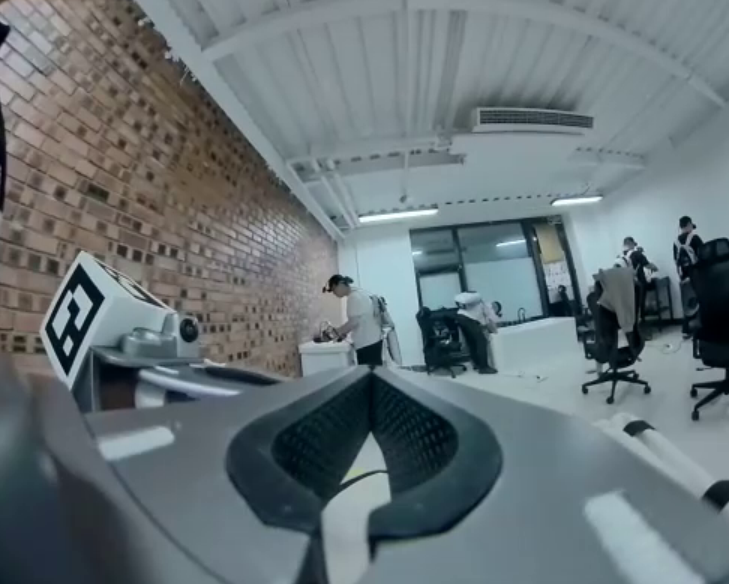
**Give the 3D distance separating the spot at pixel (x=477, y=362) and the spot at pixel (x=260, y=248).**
The distance is about 133.1 in.

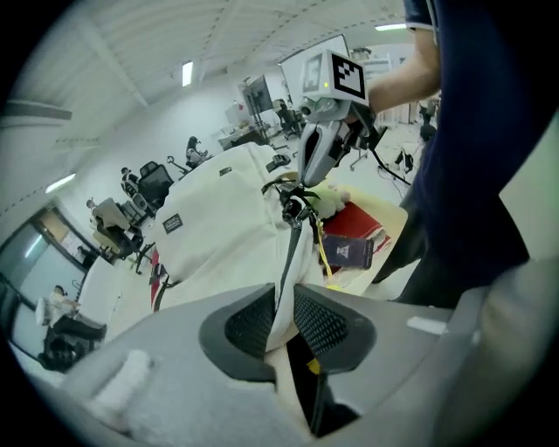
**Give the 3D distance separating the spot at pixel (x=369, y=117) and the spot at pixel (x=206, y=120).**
The distance is about 186.0 in.

